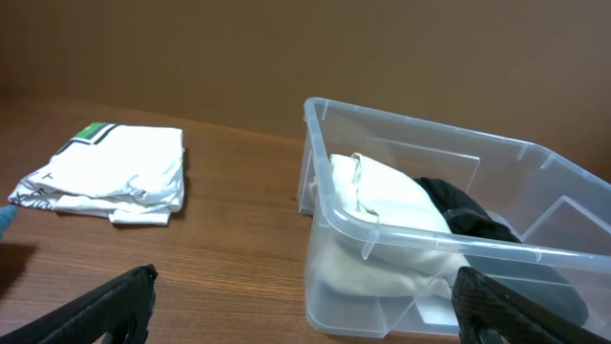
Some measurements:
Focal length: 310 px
In this image, the white cloth at x=111, y=177 sits on the gripper's left.
The along-axis distance from the fingertips to the white cloth at x=111, y=177 works out to 0.24 meters.
